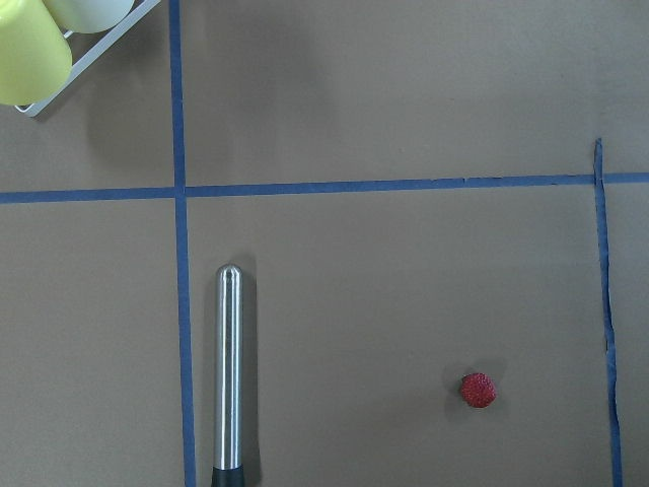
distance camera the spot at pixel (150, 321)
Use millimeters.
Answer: 421 mm
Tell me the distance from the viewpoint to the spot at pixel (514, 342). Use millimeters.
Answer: 446 mm
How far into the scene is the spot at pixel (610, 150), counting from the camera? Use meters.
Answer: 0.461 m
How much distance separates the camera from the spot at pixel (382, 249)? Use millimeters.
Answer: 440 mm
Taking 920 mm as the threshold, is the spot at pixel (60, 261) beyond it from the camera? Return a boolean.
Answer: False
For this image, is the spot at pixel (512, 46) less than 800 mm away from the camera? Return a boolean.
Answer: True
